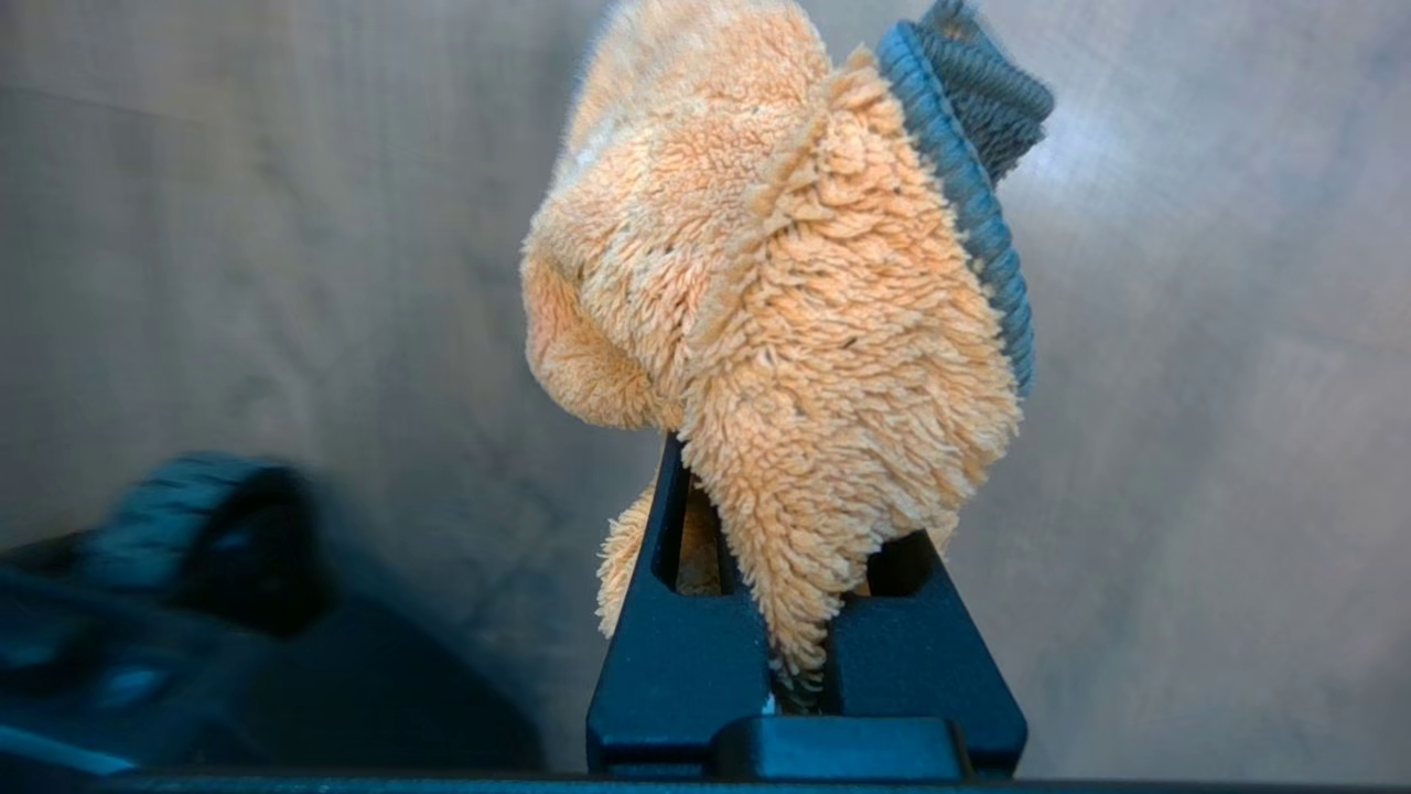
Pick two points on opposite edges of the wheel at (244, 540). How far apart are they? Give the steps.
Actual span ≈ 13.4 cm
Edges: (118, 506), (318, 560)
Apparent span = √((318 − 118)² + (560 − 506)²) = 207 px
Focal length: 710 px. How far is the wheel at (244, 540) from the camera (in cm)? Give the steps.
Distance from the camera = focal length × actual span / apparent span = 710 × 13.4 / 207 = 46.0 cm
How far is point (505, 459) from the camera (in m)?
0.49
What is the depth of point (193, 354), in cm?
48.7
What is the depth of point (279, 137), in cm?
42.6
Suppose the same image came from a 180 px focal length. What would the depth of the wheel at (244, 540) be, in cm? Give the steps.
Distance from the camera = focal length × actual span / apparent span = 180 × 13.4 / 207 = 11.7 cm
